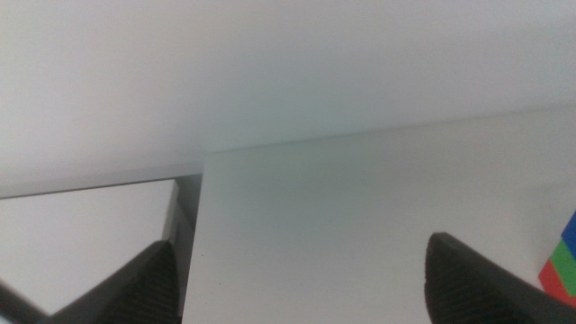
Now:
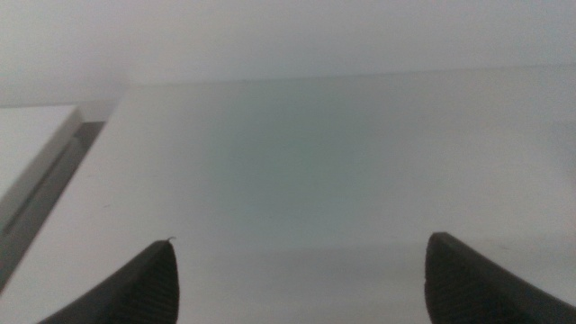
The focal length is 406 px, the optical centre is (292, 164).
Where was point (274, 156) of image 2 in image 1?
[332, 227]
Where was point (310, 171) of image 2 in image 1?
[359, 242]
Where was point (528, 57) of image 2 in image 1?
[535, 103]
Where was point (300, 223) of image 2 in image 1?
[356, 290]
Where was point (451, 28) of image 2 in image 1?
[466, 91]
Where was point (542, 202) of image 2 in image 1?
[519, 270]
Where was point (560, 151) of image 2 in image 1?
[542, 216]
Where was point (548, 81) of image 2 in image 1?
[549, 128]
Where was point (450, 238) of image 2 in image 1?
on the gripper
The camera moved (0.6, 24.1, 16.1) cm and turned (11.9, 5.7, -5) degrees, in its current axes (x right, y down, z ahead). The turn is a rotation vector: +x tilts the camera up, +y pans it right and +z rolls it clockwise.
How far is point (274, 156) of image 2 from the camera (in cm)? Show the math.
In image 1: (332, 227)
Lens distortion: small
Without the rotation = (332, 227) rotated by (-11.9, -5.7, 5) degrees = (283, 319)
Parallax in y = 319 − 156 = 163 px
Pixels from centre = 319 − 164 = 155 px
Depth = (focal length × move down − pixels from centre × move ahead) ÷ parallax = (406 × 24.1 − 155 × 16.1) ÷ 163 = (9784.6 − 2495.5) ÷ 163 = 7289.1 ÷ 163 = 44.7 cm
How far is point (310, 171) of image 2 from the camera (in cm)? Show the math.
In image 1: (359, 242)
Lens distortion: small
Without the rotation = (359, 242) rotated by (-11.9, -5.7, 5) degrees = (310, 337)
Parallax in y = 337 − 171 = 166 px
Pixels from centre = 337 − 164 = 173 px
Depth = (focal length × move down − pixels from centre × move ahead) ÷ parallax = (406 × 24.1 − 173 × 16.1) ÷ 166 = (9784.6 − 2785.3) ÷ 166 = 6999.3 ÷ 166 = 42.2 cm
